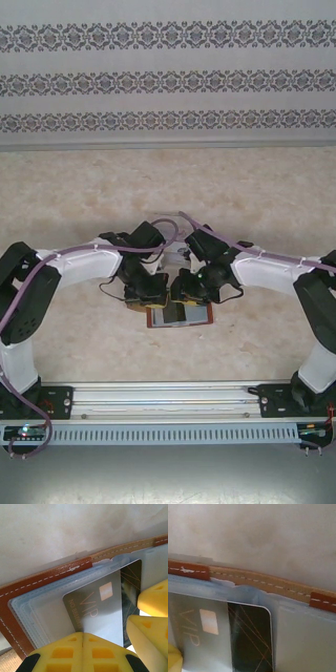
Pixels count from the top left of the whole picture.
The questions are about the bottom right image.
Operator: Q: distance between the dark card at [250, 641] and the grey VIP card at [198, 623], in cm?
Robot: 2.8 centimetres
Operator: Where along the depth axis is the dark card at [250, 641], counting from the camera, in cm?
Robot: 9.0 centimetres
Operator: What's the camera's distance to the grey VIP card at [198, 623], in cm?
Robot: 10.3 centimetres
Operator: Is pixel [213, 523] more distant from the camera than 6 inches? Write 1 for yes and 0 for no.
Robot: 0
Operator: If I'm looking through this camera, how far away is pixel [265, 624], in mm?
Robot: 84 millimetres
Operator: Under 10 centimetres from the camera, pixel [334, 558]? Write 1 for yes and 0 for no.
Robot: 1
